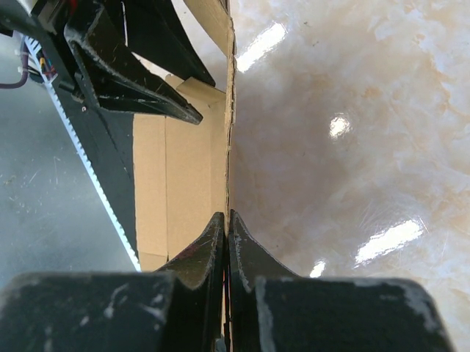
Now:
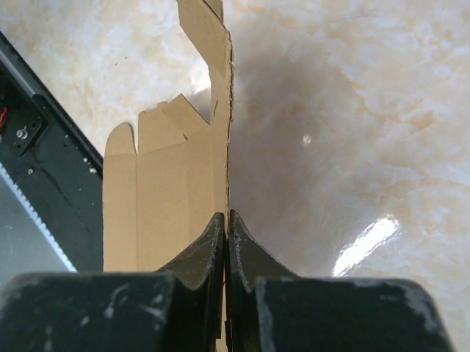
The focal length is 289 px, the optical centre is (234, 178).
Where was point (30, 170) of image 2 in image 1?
[83, 108]
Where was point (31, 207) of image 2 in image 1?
[79, 144]
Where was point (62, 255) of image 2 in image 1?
[102, 194]
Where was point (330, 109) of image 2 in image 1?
[406, 100]
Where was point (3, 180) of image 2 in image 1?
[57, 113]
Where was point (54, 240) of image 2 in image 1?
[97, 179]
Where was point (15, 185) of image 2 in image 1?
[67, 120]
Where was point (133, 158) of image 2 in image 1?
hidden
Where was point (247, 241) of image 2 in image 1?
on the gripper
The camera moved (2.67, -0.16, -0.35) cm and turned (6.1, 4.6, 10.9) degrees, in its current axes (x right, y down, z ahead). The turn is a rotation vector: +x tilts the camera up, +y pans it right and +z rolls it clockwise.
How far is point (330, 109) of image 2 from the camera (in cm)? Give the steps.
Match in image 1: (406, 100)
Lens distortion: small
Without the rotation = (406, 100) rotated by (-6.1, -4.6, -10.9) degrees = (358, 108)
Disparity in x = 358 - 330 = 28 px
Pixels from centre = 358 - 234 = 124 px
Depth = (focal length · move right - pixels from centre · move ahead) / disparity = (289 · 2.67 - 124 · (-0.35)) / 28 = (771.63 - (-43.4)) / 28 = 815.03 / 28 = 29.1 cm
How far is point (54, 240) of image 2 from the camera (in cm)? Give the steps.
Match in image 1: (97, 179)
Lens distortion: small
Without the rotation = (97, 179) rotated by (-6.1, -4.6, -10.9) degrees = (72, 240)
Disparity in x = 72 - 54 = 18 px
Pixels from centre = 72 - 234 = -162 px
Depth = (focal length · move right - pixels from centre · move ahead) / disparity = (289 · 2.67 - (-162) · (-0.35)) / 18 = (771.63 - 56.7) / 18 = 714.93 / 18 = 39.7 cm
